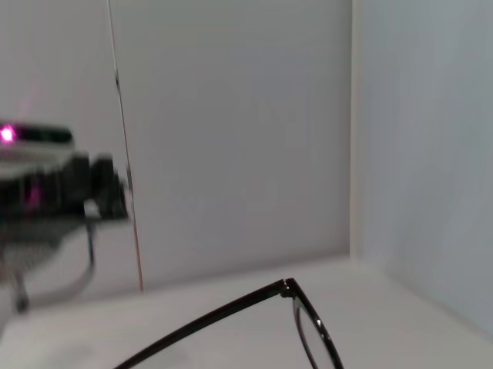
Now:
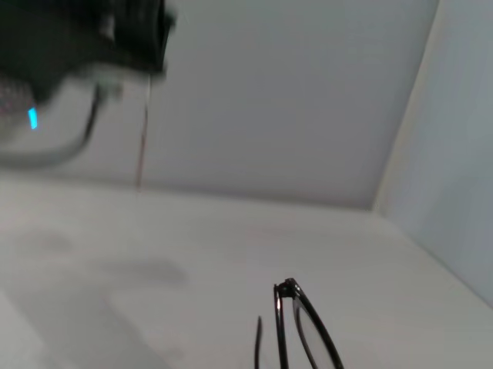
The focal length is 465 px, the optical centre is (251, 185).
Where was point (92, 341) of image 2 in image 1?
out of view
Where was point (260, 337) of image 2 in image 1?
out of view
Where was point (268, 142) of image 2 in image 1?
[243, 223]
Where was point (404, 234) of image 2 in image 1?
[379, 270]
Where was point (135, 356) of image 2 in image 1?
out of view
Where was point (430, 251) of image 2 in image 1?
[403, 280]
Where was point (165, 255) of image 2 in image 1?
[178, 347]
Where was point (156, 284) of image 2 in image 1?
out of view
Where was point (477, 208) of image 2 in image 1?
[425, 237]
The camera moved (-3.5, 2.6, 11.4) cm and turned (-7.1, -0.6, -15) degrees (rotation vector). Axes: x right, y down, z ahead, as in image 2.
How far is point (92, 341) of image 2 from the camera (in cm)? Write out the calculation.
Match in image 1: out of view, so can't triangulate
Depth by eye ≈ 36.7 cm
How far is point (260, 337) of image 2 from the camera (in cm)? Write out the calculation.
Match in image 1: out of view, so can't triangulate
Depth by eye ≈ 42.3 cm
